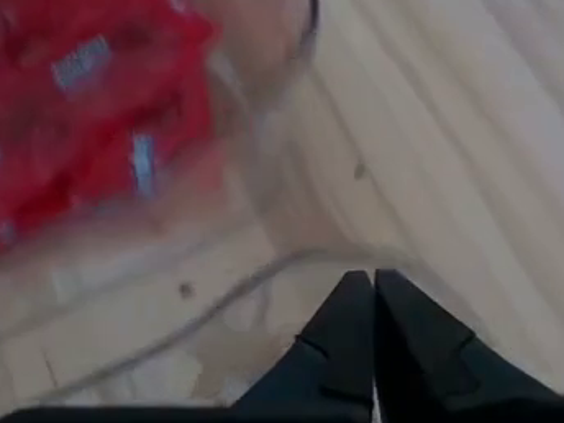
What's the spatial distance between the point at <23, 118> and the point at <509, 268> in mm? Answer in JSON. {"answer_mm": 194}
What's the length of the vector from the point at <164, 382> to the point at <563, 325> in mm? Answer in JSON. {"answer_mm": 153}
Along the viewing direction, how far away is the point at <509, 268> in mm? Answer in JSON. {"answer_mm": 211}
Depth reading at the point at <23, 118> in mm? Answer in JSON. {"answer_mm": 199}
